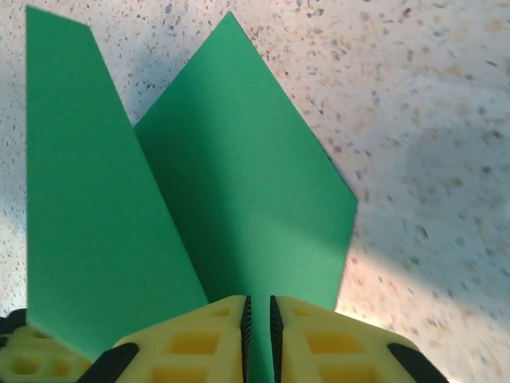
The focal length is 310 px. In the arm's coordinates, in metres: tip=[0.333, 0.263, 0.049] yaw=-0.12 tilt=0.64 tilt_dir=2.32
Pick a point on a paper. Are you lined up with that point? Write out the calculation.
Paper: pixel (239, 183)
Where the gripper would land if lowered vertically: (310, 272)
Offset right in the picture: about -0.034 m
Offset up in the picture: about 0.037 m
Picture right, in the arm's axes = (cos(yaw), sin(yaw)) = (cos(-0.12), sin(-0.12)) = (0.993, -0.120)
Picture up, in the arm's axes = (-sin(yaw), cos(yaw)) = (0.120, 0.993)
Move = offset right * picture right + offset up * picture up = -0.034 * (0.993, -0.120) + 0.037 * (0.120, 0.993) = (-0.029, 0.041) m
New position = tip + move = (0.333, 0.263) + (-0.029, 0.041) = (0.304, 0.304) m
Distance to move = sqrt((-0.029)^2 + 0.041^2) = 0.050 m
Lined up (within 0.02 m)? 0.050 >= 0.02, so no
